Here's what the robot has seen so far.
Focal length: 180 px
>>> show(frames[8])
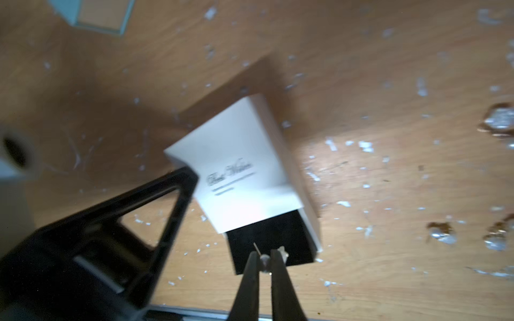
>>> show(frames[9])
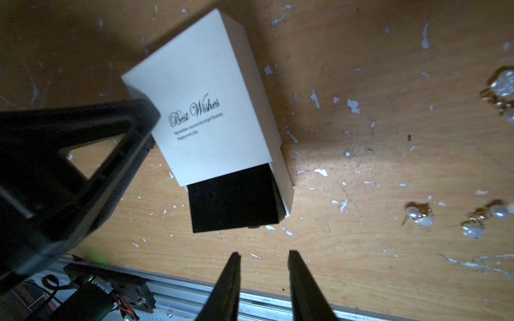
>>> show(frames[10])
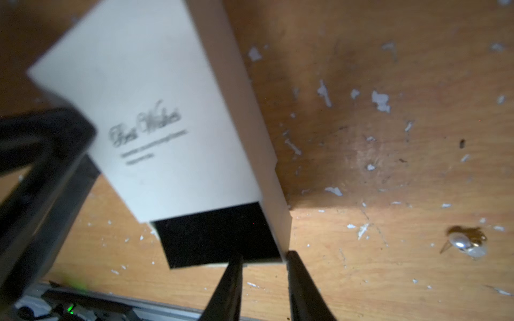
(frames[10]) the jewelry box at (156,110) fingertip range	8 cm
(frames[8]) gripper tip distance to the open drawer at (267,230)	5 cm
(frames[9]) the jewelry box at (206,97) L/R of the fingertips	left
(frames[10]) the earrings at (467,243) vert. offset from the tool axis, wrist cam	1 cm up
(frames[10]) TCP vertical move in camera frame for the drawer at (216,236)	up
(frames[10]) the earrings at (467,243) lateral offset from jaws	10 cm to the right
